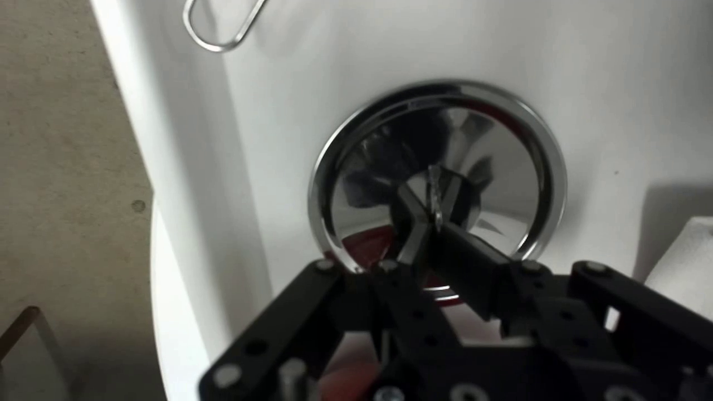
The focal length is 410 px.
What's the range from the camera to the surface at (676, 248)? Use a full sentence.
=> From the lens, the surface at (676, 248) is about 15.3 cm away.
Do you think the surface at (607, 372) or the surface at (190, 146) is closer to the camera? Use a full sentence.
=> The surface at (607, 372) and the surface at (190, 146) differ in depth, and the closer of them is the surface at (607, 372).
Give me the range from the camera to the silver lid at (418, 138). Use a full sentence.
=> From the look of it, the silver lid at (418, 138) is 15.9 cm from the camera.
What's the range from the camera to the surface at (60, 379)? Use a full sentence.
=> From the lens, the surface at (60, 379) is about 135.0 cm away.
